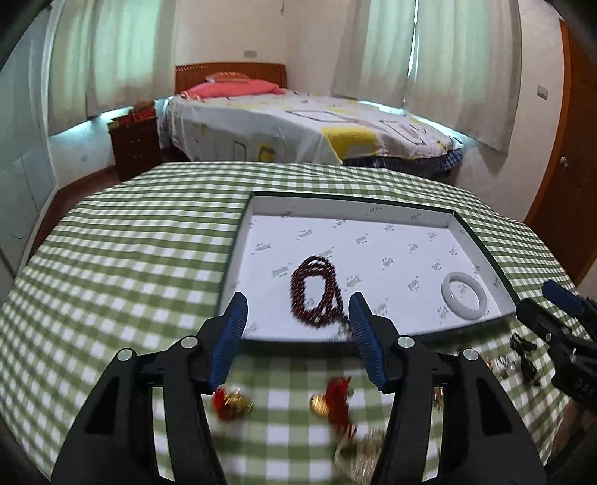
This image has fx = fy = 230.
### Depth reading at the point at [250, 152]?
76.0 cm

### the depth at the point at [265, 321]?
19.1 cm

### I need the actual distance from the checked cloth located at [141, 254] to the beads located at [317, 294], not the on-screen one.
21.6 cm

### please estimate depth for the point at [143, 158]
158.7 cm

### what depth is the beads located at [317, 294] at
21.9 cm

### How far is the checked cloth located at [141, 254] from me, looking through this camera?
23.7 cm

### I want to know how far the point at [189, 105] is from the camera.
121.2 cm

### Is the point at [463, 291] less than 43 cm from the camera?
yes

